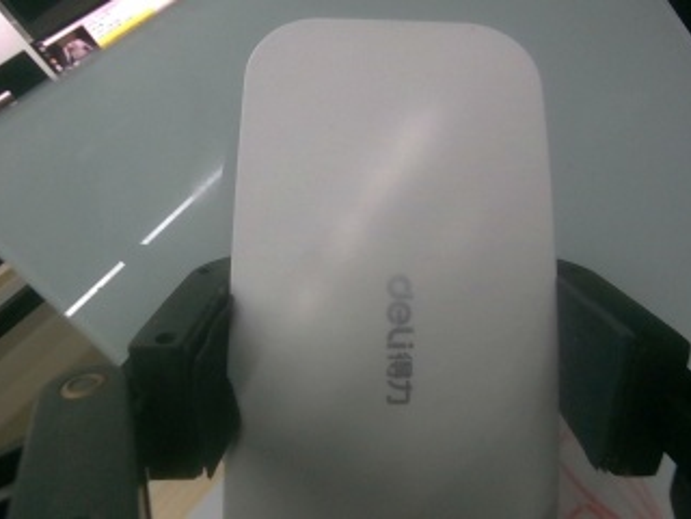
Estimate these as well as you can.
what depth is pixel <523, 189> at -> 91 mm
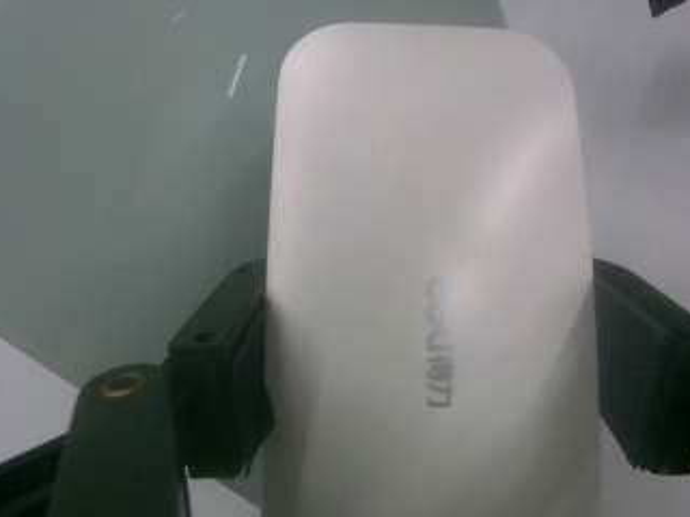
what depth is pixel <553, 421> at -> 78 mm
